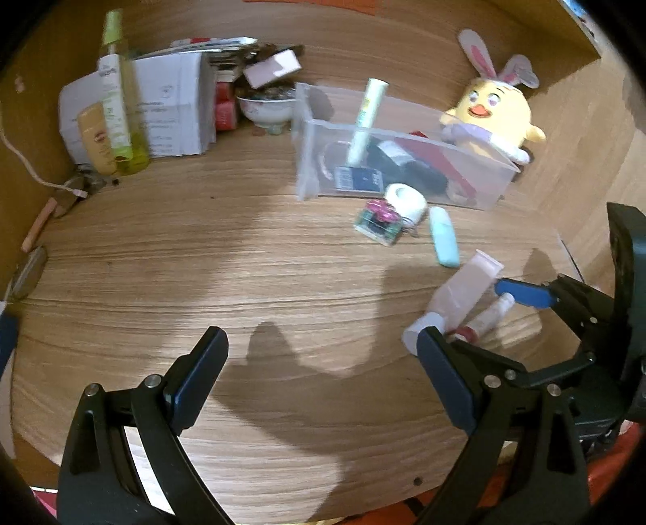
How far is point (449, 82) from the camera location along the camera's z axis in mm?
344

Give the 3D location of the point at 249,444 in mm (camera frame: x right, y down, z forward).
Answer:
(-38, 94, 98)

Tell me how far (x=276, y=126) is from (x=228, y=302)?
0.267 m

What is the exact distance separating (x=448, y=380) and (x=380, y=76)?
1.503 feet

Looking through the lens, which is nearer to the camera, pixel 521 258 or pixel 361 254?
pixel 361 254

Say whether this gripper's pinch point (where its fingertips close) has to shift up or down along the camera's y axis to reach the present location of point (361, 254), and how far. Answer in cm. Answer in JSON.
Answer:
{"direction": "up", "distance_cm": 4.0}

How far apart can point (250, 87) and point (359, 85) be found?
0.640 ft

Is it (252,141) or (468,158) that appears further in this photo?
(252,141)

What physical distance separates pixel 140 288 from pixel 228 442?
12.1cm

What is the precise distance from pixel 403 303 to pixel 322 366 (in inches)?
2.90

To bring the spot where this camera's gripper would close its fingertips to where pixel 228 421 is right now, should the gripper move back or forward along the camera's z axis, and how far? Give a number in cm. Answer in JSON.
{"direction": "back", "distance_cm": 2.6}

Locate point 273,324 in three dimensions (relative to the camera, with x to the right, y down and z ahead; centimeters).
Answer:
(-3.0, 3.8, 14.6)

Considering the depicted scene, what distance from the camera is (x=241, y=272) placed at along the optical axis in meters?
0.166

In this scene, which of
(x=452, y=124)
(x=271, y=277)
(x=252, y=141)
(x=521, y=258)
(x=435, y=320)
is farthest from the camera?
(x=452, y=124)

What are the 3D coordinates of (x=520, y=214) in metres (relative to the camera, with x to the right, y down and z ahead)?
(0.310, -0.073, 0.294)

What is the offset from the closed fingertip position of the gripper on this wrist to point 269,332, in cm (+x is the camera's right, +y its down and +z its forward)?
(-3.1, 0.8, 1.1)

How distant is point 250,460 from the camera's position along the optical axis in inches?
3.64

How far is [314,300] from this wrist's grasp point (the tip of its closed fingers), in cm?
3.2

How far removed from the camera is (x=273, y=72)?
26.0 cm

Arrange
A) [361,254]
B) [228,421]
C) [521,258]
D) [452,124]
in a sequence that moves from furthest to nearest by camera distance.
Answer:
[452,124]
[521,258]
[361,254]
[228,421]

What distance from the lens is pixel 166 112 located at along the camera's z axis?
0.671ft

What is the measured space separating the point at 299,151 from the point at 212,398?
22.7 cm

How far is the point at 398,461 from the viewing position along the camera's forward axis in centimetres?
9.9

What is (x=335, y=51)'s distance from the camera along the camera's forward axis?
29.9 centimetres

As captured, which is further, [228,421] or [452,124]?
[452,124]

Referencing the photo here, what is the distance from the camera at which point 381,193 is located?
0.237 m

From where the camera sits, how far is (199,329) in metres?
0.135
